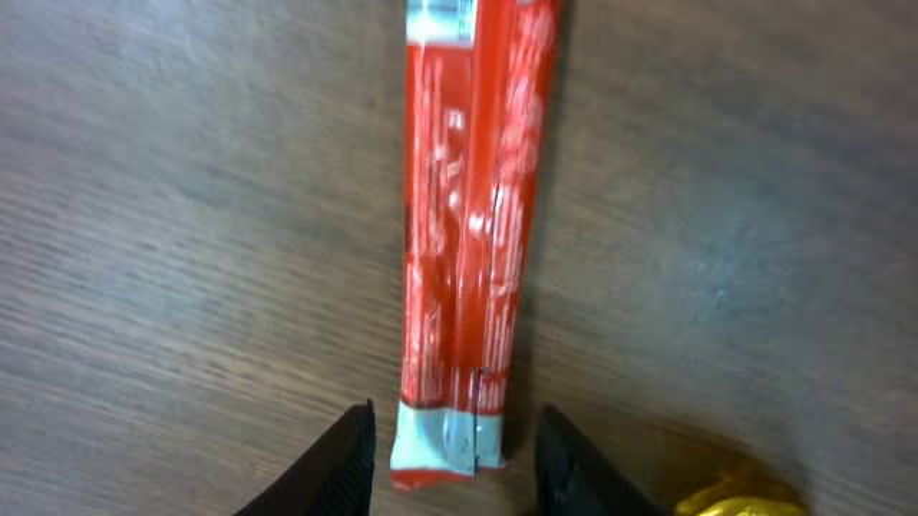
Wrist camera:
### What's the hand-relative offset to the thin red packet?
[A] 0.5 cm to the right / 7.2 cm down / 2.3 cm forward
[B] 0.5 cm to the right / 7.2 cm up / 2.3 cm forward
B

